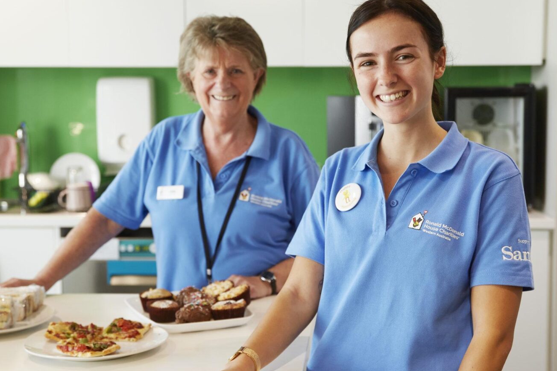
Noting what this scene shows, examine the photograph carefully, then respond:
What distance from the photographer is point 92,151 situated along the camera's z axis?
12.3 feet

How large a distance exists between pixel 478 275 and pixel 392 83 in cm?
37

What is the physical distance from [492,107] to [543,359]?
45.2 inches

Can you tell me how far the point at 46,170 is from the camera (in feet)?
12.3

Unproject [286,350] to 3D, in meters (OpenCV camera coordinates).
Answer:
(0.02, 0.34, 1.40)

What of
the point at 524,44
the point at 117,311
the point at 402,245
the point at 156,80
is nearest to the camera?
the point at 402,245

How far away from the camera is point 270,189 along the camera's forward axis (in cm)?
189

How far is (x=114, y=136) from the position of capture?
3.58 metres

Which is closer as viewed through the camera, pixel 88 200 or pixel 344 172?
pixel 344 172

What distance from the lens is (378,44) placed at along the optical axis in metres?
1.23

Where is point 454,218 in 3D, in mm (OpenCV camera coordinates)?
(307, 58, 1178)

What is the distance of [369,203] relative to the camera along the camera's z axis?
126 centimetres

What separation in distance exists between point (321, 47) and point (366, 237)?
6.99 feet

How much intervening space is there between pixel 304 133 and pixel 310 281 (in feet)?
7.85

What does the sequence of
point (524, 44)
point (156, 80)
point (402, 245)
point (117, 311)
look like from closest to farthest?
point (402, 245)
point (117, 311)
point (524, 44)
point (156, 80)

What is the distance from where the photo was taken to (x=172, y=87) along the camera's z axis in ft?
12.1

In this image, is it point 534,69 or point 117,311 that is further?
point 534,69

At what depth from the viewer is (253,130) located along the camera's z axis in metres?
2.02

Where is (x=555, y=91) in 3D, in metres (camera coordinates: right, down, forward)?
(1.19, -0.40, 2.88)

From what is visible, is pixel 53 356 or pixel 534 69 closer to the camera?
pixel 53 356

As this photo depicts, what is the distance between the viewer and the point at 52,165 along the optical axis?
3.72 m

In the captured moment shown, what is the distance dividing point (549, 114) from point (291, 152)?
1570mm

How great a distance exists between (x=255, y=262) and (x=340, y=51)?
1655mm
